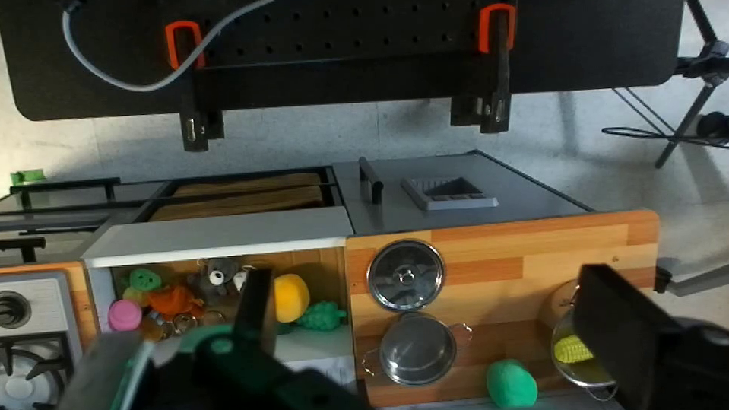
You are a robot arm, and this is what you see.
Q: In three-dimensional space, how far apart are the spot at pixel 431,170 and the spot at pixel 310,219? Report lengths in millimeters. Leave out the unit.
A: 418
Q: If I drew a straight line from the spot at pixel 241,189 to the spot at pixel 371,128, how long would it be? Report lengths in millimeters. Leave out the unit.
A: 338
Q: i need the depth for the spot at pixel 531,337
Report lengths in millimeters. Leave out the unit.
A: 753
Q: Depth estimate for the spot at pixel 241,189, please. Report lengths in millimeters. Leave out the unit.
A: 1141
